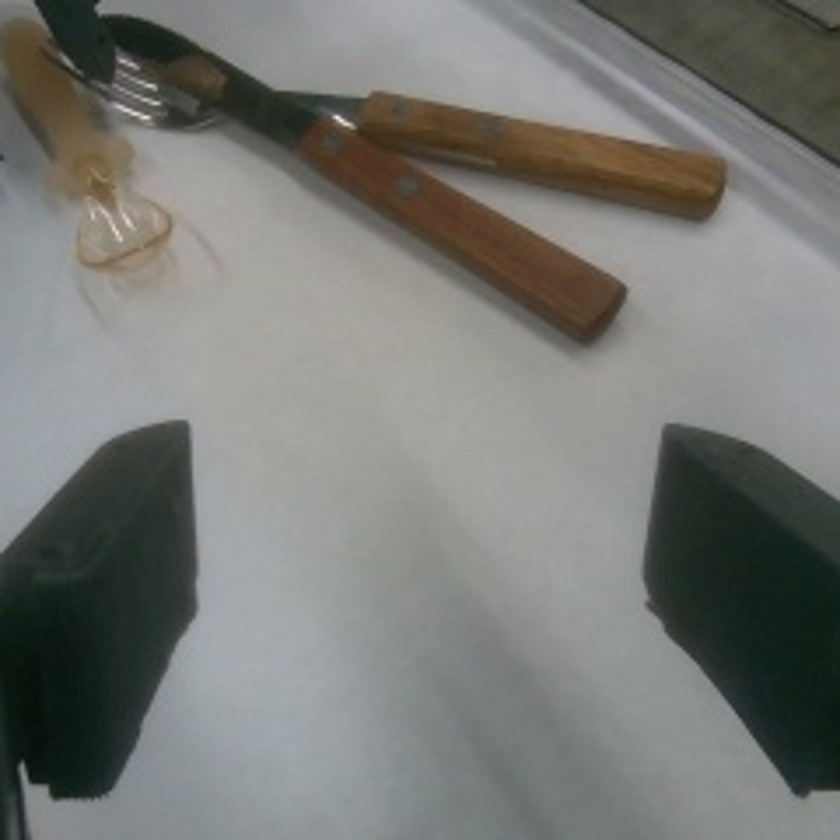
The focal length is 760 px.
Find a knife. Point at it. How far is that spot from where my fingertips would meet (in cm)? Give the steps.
Where the fingertips would meet: at (412, 478), depth ≈ 11.2 cm
Knife: at (526, 267), depth ≈ 17.9 cm
Ahead = object depth - fingertip depth = 17.9 - 11.2 = 6.7 cm
Right of the fingertips ≈ 3.2 cm
Down from the fingertips ≈ -4.5 cm
Distance = √(ahead² + right² + down²) = √(6.7² + 3.2² + (-4.5)²) = 8.7 cm
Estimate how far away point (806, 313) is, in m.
0.179
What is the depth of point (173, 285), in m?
0.204
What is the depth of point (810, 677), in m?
0.069
